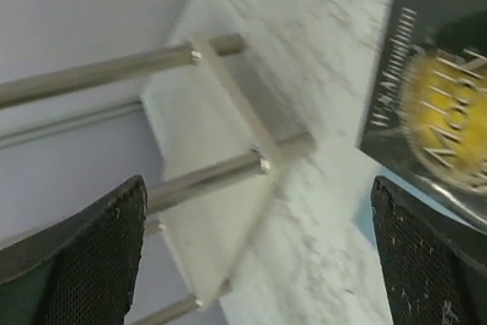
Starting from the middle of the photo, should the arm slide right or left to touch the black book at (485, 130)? right
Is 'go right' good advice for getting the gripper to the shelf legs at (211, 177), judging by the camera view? no
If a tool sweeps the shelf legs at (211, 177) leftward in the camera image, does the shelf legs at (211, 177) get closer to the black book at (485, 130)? no
